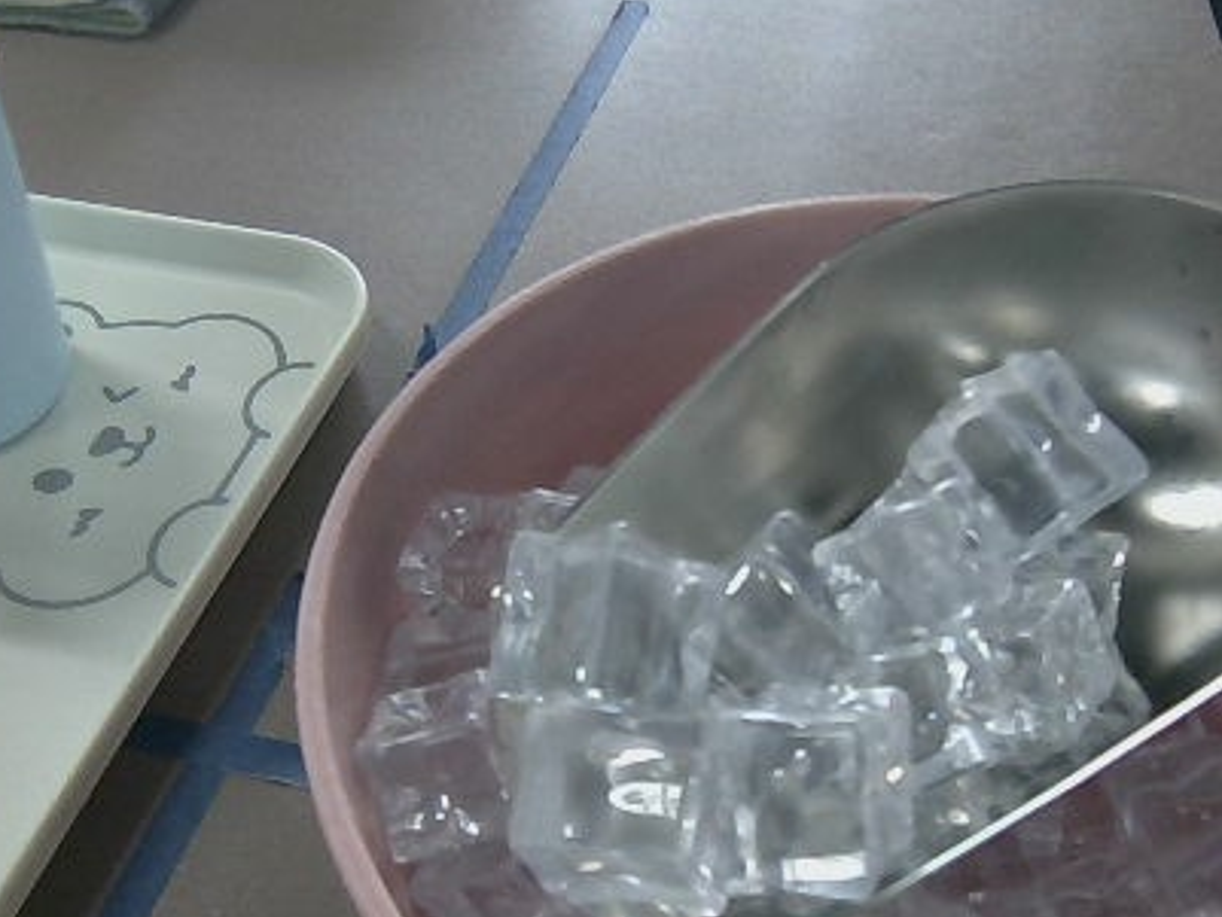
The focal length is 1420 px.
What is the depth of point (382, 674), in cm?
21.3
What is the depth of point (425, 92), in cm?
45.5
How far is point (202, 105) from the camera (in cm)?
44.9
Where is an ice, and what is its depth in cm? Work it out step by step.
Pixel: (422, 747)
Edge pixels: (372, 784), (490, 753)
Apparent size = √((490 - 372)² + (784 - 753)²) = 122 px
Physical size ≈ 1.7 cm
Distance = focal length × physical size / apparent size = 1420 × 1.7 / 122 = 19.8 cm
